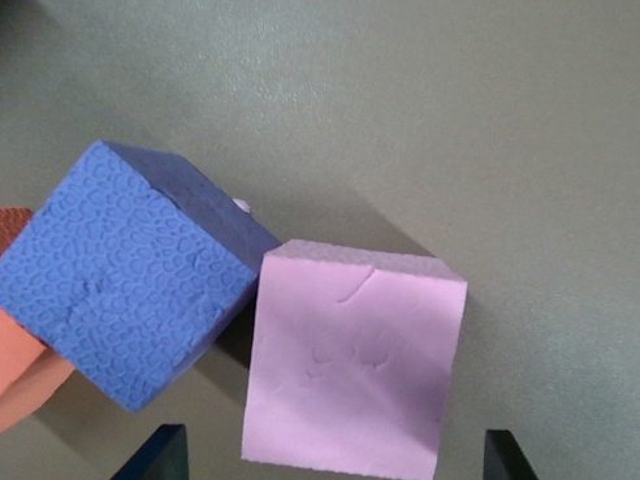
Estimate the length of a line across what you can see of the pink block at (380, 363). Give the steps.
Physical span ≈ 5.8 cm
Endpoints: (253, 347), (449, 373)
Span in pixels = √((449 - 253)² + (373 - 347)²) = 198 px
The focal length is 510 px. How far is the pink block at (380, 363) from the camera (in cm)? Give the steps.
Depth = focal length × physical span / span in pixels = 510 × 5.8 / 198 = 14.9 cm
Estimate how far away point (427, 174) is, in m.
0.200
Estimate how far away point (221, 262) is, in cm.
14.4
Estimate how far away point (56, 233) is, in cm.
14.2
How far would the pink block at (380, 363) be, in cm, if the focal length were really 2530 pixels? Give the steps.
Depth = focal length × physical span / span in pixels = 2530 × 5.8 / 198 = 74.1 cm
